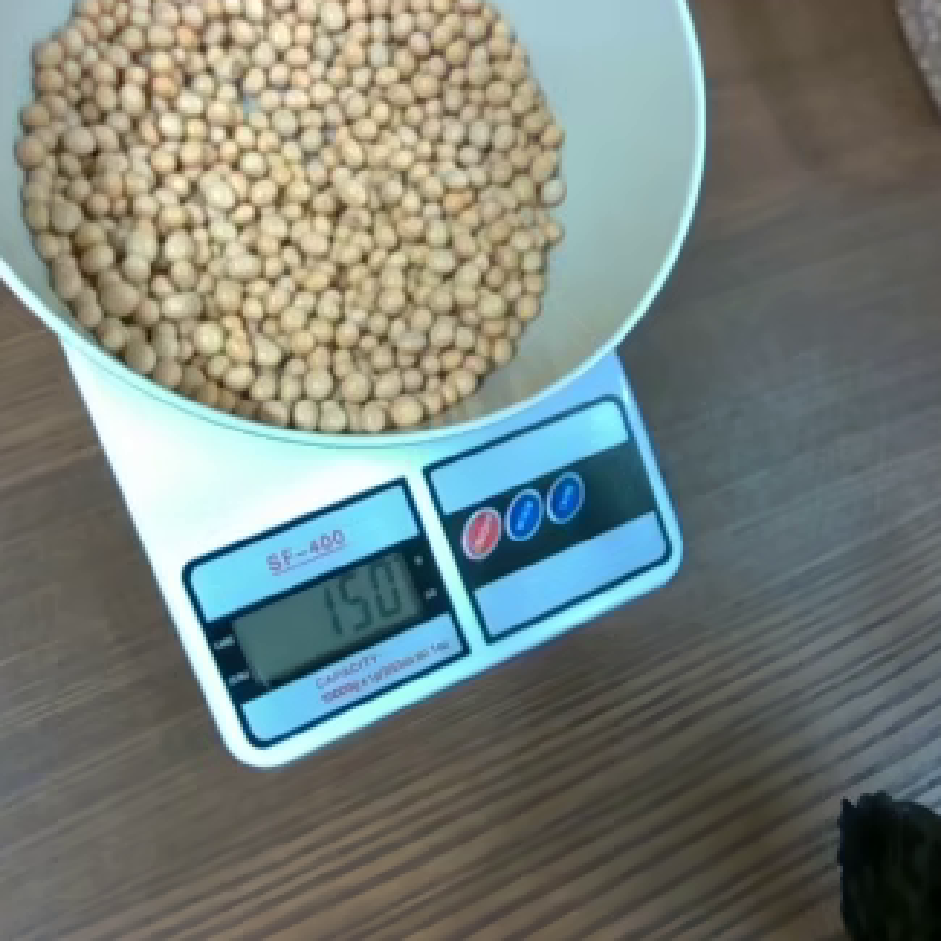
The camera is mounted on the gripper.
Prompt: What forward distance along the tool axis separates the fingertips from the white scale @ (366, 568) (m)? Return JSON.
Response: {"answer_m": 0.161}

Prompt: left or right for the white scale @ (366, 568)
Return JSON.
Response: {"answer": "left"}

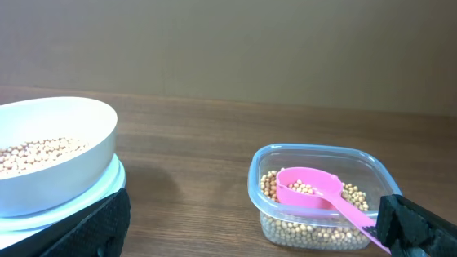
Prompt: What forward distance along the tool axis separates the fingertips from the pink plastic scoop @ (325, 199) (m)? Return JSON.
Response: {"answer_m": 0.127}

Prompt: left or right for the white scale @ (20, 227)
Return JSON.
Response: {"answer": "left"}

